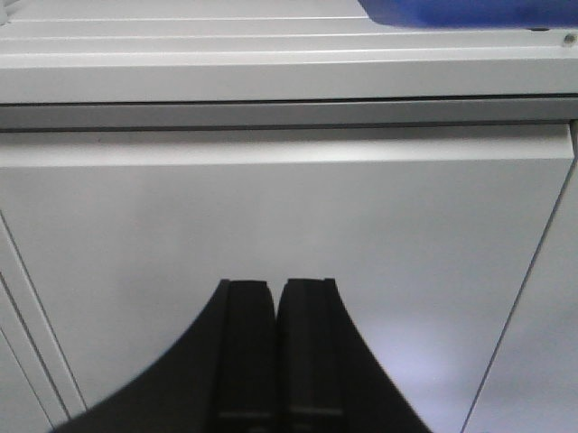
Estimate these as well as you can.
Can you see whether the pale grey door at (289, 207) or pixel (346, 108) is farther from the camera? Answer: The pale grey door at (289, 207) is the more distant one.
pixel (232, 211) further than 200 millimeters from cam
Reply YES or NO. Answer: YES
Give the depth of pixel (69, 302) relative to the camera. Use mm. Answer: I'd say 410 millimeters.
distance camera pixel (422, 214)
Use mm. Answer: Depth: 351 millimeters.
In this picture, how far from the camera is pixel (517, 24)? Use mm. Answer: The camera is 307 millimeters from pixel (517, 24).
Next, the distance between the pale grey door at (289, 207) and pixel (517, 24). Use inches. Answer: I'd say 8.0 inches.
